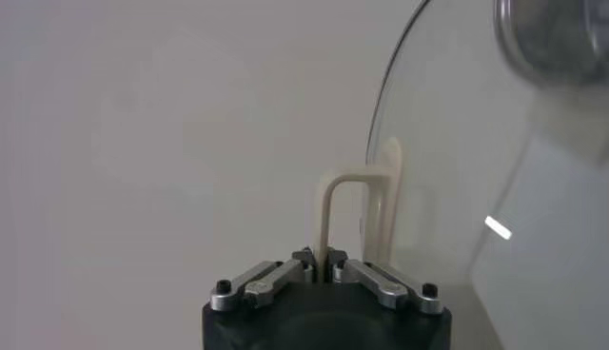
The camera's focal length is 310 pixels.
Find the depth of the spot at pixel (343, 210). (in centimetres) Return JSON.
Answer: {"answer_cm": 62.2}
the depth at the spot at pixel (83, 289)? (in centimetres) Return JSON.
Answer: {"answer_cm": 70.3}
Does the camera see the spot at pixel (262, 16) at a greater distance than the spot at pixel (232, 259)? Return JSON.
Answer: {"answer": false}
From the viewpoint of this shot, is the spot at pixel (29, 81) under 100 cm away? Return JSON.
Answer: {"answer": true}
